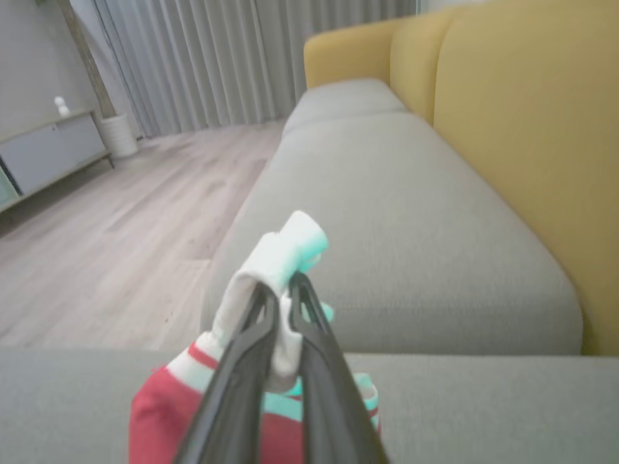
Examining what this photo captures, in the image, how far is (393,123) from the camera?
3.811ft

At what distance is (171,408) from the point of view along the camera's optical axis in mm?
99

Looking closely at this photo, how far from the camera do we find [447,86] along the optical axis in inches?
44.56

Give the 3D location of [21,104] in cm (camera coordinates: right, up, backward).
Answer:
(-210.9, 94.8, -215.5)

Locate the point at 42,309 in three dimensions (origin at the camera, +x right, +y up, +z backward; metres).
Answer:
(-0.994, -0.283, -1.059)

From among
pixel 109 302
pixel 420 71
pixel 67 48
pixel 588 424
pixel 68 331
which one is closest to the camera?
pixel 588 424

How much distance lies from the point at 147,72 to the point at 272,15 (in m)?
1.409

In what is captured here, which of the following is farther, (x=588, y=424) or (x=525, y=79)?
(x=525, y=79)

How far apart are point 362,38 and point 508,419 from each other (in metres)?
2.510

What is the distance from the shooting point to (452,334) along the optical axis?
426 mm

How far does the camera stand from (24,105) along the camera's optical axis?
217.4 cm

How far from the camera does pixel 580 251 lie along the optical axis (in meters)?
0.479

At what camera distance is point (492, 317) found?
1.387 feet

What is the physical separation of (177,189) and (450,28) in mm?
1584

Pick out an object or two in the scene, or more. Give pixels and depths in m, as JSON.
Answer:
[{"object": "yellow backrest", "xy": [576, 160], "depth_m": 0.499}, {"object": "grey sofa seat", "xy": [401, 245], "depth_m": 0.511}]

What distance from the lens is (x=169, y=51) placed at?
3.185m

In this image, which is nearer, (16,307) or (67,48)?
(16,307)

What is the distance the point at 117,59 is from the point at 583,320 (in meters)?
4.077
